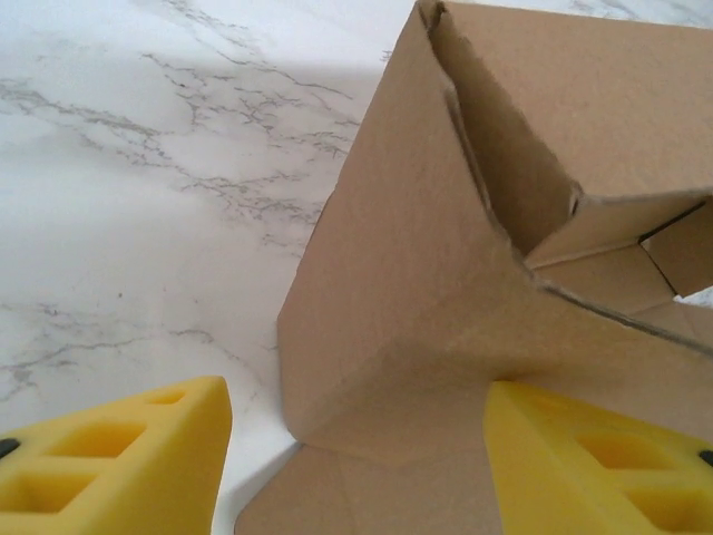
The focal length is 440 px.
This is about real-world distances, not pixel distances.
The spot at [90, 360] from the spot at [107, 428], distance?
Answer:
Best guess: 12.7 centimetres.
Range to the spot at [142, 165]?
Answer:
About 21.7 centimetres from the camera.
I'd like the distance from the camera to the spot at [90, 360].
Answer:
About 17.7 centimetres from the camera.
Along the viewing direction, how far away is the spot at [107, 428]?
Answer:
I'd estimate 7.0 centimetres.
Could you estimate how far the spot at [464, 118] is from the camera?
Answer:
The depth is 7.7 centimetres.
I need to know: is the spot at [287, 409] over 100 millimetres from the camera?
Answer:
yes
